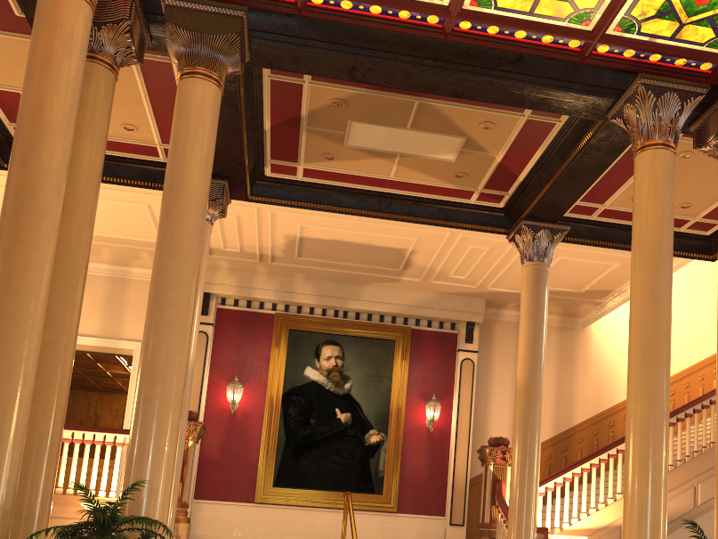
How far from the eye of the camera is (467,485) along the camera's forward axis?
13.6m

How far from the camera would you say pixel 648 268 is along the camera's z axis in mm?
6519

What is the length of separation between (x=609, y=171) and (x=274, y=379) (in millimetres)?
7155

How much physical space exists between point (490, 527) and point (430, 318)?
17.2 ft

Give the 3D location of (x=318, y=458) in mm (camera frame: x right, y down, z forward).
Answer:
(-696, 3359, 13582)

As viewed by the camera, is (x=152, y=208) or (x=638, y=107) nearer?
(x=638, y=107)

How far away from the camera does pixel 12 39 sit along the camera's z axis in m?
7.95

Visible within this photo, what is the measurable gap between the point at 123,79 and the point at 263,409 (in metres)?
6.95

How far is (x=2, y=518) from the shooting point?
15.3 feet

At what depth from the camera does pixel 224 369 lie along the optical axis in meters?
13.9

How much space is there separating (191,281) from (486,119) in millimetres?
3849

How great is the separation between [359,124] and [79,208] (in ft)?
11.5

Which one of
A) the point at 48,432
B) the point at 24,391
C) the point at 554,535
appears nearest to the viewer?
the point at 24,391

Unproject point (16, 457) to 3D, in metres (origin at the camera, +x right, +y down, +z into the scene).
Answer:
(-2.11, 1.17, 4.81)

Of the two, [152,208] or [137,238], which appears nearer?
[152,208]

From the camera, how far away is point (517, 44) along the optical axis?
7.13 meters

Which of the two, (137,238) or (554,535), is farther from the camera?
(137,238)

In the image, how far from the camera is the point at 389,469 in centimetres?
1363

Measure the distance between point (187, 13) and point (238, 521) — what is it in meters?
9.09

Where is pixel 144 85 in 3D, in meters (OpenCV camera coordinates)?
(-2.18, -1.82, 8.45)

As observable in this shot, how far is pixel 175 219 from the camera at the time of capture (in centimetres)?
617

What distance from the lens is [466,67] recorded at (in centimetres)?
716

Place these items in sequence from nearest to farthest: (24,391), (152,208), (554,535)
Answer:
(24,391) → (554,535) → (152,208)
